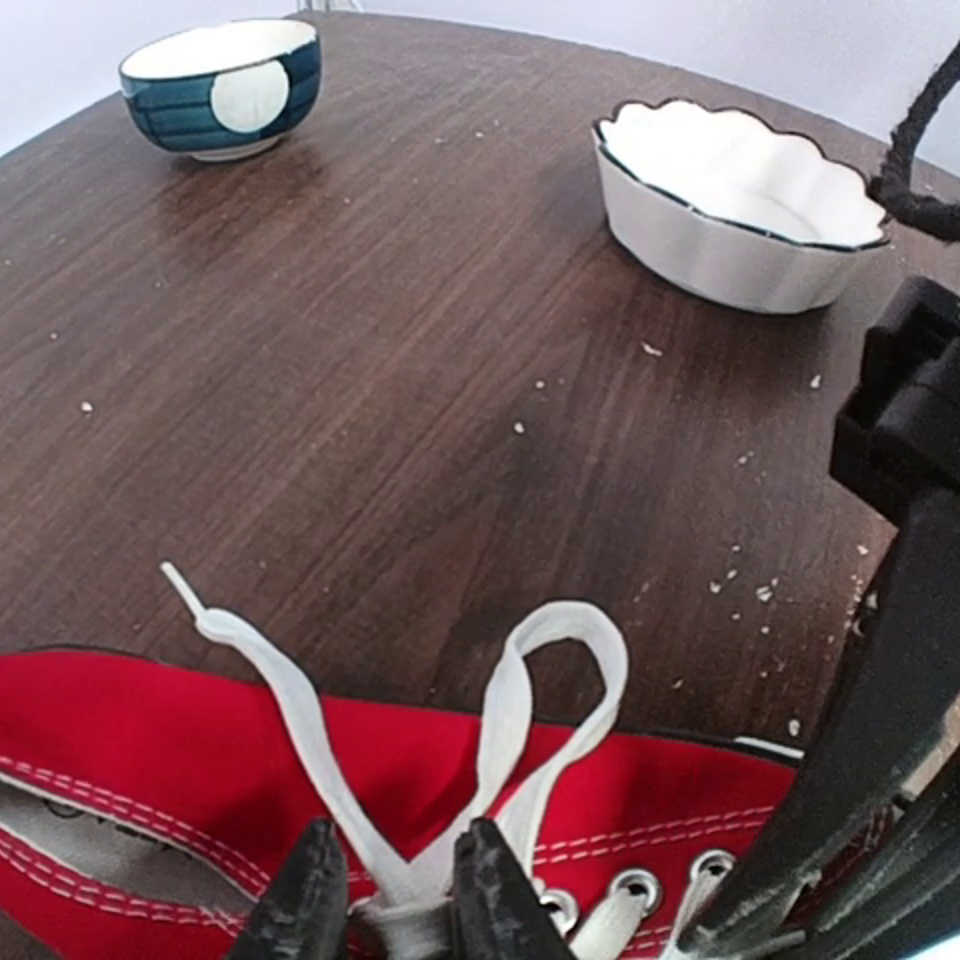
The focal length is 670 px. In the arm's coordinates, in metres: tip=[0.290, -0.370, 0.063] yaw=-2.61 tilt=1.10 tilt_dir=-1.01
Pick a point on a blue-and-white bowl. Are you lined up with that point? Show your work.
Blue-and-white bowl: at (211, 91)
Where the gripper would land, going straight down: (399, 851)
Gap right in the picture: about -0.090 m
Gap up in the picture: about 0.312 m
Picture right, in the arm's axes = (cos(yaw), sin(yaw)) = (cos(-2.61), sin(-2.61)) = (-0.862, -0.507)
Picture up, in the arm's axes = (-sin(yaw), cos(yaw)) = (0.507, -0.862)
Move = gap right * picture right + gap up * picture up = -0.090 * (-0.862, -0.507) + 0.312 * (0.507, -0.862) = (0.236, -0.223) m
Target = tip + move = (0.290, -0.370) + (0.236, -0.223) = (0.526, -0.593) m
Length of the move = sqrt(0.236^2 + (-0.223)^2) = 0.325 m
Lined up (within 0.02 m)? 0.325 >= 0.02, so no
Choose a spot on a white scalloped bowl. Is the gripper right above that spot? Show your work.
White scalloped bowl: at (767, 201)
Where the gripper would land, going straight down: (399, 851)
Gap right in the picture: about 0.185 m
Gap up in the picture: about 0.280 m
Picture right, in the arm's axes = (cos(yaw), sin(yaw)) = (cos(-2.61), sin(-2.61)) = (-0.862, -0.507)
Picture up, in the arm's axes = (-sin(yaw), cos(yaw)) = (0.507, -0.862)
Move = gap right * picture right + gap up * picture up = 0.185 * (-0.862, -0.507) + 0.280 * (0.507, -0.862) = (-0.018, -0.335) m
Target = tip + move = (0.290, -0.370) + (-0.018, -0.335) = (0.272, -0.705) m
Length of the move = sqrt((-0.018)^2 + (-0.335)^2) = 0.335 m
Lined up (within 0.02 m)? 0.335 >= 0.02, so no
